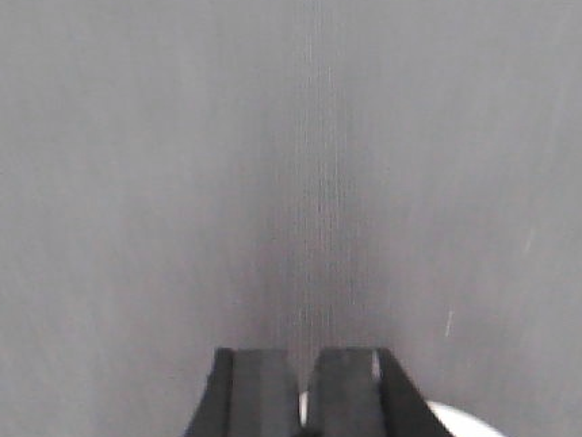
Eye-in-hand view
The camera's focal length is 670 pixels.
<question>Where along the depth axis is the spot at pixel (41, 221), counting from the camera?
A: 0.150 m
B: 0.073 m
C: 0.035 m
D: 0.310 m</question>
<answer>D</answer>
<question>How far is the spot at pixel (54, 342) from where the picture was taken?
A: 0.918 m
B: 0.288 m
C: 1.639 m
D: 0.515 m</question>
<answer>B</answer>
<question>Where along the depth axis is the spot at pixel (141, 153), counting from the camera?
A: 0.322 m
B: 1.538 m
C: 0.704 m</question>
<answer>A</answer>
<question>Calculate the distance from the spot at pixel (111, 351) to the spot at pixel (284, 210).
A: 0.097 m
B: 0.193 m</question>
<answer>A</answer>
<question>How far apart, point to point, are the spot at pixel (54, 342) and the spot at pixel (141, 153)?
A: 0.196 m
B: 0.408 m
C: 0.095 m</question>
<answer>C</answer>
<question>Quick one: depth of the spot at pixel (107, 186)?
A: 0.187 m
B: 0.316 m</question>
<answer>B</answer>
